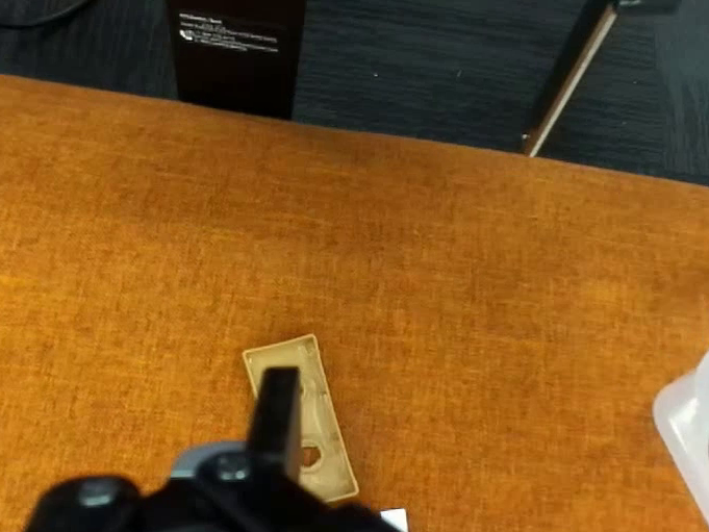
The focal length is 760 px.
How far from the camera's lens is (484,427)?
43.0 centimetres

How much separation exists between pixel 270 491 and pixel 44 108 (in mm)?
419

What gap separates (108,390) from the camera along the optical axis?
41.5 centimetres

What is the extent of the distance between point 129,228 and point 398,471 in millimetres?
205

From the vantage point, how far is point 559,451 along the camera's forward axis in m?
0.431

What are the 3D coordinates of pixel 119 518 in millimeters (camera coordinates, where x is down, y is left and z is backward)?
(34, 31, -101)

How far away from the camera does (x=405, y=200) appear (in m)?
0.471

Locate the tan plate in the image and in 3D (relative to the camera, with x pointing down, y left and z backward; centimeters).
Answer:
(320, 435), at (9.3, 1.9, -41.3)

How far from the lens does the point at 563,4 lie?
1059 millimetres

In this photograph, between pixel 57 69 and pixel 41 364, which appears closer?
pixel 41 364

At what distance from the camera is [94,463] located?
403 mm

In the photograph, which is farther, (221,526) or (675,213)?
(675,213)

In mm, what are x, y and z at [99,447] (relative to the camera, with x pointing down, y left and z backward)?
(97, 136, -406)

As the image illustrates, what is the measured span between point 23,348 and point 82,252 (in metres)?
0.061

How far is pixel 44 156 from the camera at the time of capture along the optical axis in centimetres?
45.6

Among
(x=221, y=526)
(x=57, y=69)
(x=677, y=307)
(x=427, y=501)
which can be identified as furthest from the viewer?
(x=57, y=69)

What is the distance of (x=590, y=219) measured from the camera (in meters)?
0.486

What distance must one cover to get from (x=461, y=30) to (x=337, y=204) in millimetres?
638
